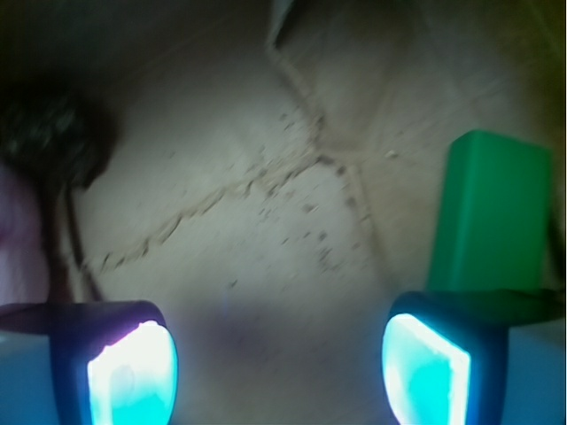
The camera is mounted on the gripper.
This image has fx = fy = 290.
(1) What's the distance to pixel [364, 148] from the camera position? I need it in metres.
Solution: 0.112 meters
(2) What's the distance to the green block @ [492, 208] from the camera position? I need it in metres.
Solution: 0.090 meters
(3) What's the distance to pixel [207, 370] from the camera position? I need it in metres.
Solution: 0.108 meters
(4) What's the distance to pixel [133, 272] from the camera position? I need it in metres.
Solution: 0.116 meters
